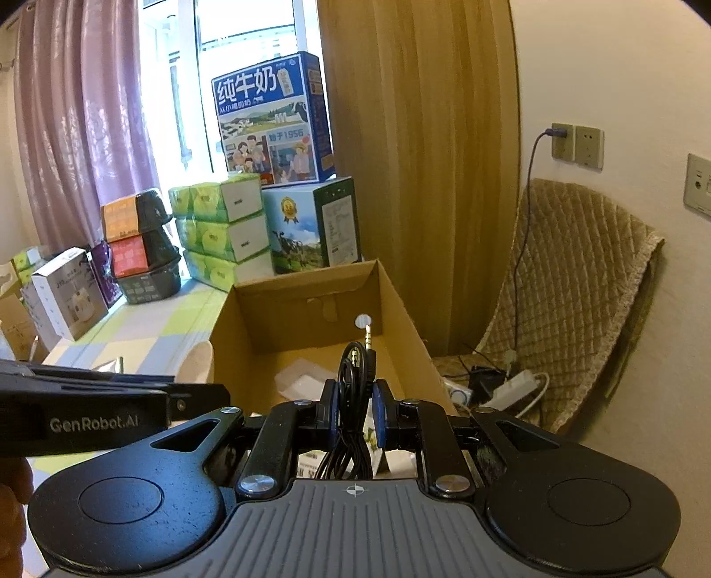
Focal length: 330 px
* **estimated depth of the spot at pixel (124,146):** 122.5 centimeters
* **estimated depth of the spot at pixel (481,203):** 81.6 centimeters
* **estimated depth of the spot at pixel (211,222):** 61.0 centimeters
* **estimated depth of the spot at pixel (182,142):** 147.4 centimeters
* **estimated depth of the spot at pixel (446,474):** 5.9 centimeters
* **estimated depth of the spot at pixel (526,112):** 66.5 centimeters
